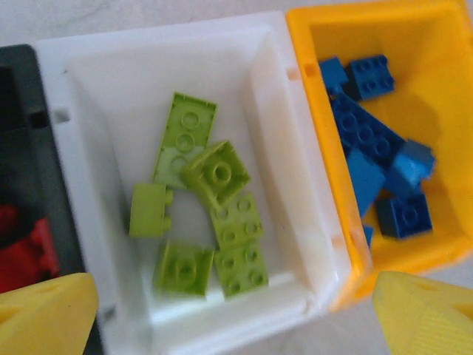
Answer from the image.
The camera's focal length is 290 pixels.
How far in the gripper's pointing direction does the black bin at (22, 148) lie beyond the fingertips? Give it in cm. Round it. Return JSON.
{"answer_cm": 11}
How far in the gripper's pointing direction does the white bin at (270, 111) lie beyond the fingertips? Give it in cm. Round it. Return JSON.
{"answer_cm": 10}
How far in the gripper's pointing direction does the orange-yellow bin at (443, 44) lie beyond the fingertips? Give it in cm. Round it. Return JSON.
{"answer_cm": 13}
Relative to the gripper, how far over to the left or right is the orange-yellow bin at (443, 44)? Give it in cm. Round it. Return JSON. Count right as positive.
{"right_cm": 13}
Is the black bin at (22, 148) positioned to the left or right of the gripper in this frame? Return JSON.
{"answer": "left"}
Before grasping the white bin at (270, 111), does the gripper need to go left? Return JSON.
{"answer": false}
